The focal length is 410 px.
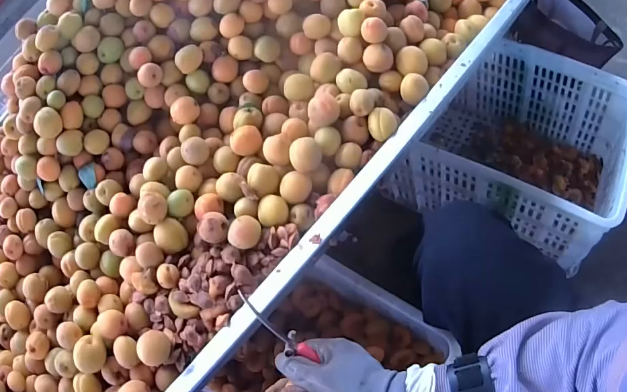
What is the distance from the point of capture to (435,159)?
747 millimetres

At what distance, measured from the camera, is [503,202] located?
709mm

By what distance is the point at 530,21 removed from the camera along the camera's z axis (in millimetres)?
822

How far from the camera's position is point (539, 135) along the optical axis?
91.7 cm

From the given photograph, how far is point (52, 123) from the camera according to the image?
1.782ft

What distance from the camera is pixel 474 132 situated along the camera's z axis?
3.375 ft

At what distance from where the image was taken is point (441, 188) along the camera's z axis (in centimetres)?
80.6

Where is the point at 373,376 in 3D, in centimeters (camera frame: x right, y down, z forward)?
(5.5, 16.5, 35.1)

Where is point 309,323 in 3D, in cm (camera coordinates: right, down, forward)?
(-0.8, 24.1, 76.0)

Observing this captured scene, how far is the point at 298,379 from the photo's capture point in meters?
0.354

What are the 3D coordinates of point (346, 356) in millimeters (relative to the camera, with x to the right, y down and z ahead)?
(32, 153, 375)

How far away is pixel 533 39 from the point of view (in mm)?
809
